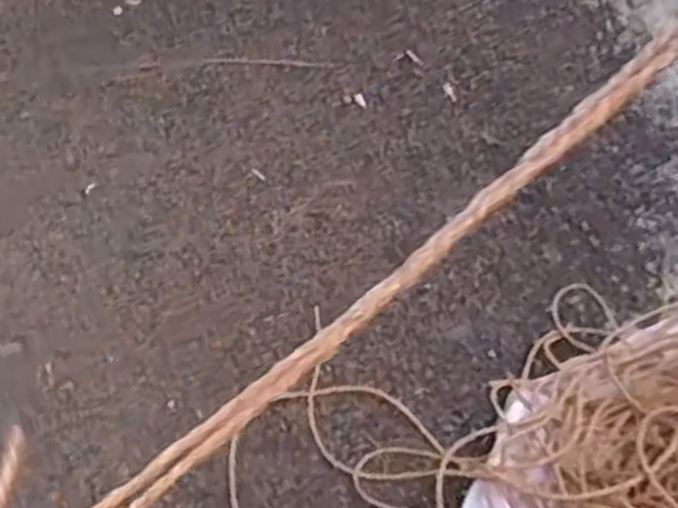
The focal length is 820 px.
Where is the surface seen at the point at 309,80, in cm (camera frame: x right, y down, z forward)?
(-6.2, -34.6, 161.9)

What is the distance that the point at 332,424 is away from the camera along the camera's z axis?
1074 mm

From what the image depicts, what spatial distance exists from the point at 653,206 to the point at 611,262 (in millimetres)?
156

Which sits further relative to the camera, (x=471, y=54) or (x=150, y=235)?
(x=471, y=54)

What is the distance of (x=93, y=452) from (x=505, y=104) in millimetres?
959

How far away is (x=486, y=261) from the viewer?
4.196 feet

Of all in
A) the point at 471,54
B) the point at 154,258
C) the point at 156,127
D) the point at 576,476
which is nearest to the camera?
the point at 576,476

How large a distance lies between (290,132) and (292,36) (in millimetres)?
336

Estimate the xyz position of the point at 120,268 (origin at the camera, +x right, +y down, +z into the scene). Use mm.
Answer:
(-336, 24, 1222)

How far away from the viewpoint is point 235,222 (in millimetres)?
1292

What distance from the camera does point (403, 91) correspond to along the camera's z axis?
62.20 inches

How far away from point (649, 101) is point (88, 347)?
1.09 m

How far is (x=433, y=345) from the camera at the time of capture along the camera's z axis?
1161 mm

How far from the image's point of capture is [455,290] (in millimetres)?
1240

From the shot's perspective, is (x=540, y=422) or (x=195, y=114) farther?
(x=195, y=114)

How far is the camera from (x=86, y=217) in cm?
128.8

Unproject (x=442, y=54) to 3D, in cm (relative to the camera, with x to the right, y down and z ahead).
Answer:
(20.1, -40.2, 167.2)

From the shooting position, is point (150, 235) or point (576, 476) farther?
point (150, 235)

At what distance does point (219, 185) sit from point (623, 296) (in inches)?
24.98

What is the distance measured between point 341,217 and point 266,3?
2.368 feet

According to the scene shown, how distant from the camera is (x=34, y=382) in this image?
107.8 centimetres

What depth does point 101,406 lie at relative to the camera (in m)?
1.06

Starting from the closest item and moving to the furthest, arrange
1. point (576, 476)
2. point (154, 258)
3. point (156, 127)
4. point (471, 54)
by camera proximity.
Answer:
point (576, 476)
point (154, 258)
point (156, 127)
point (471, 54)
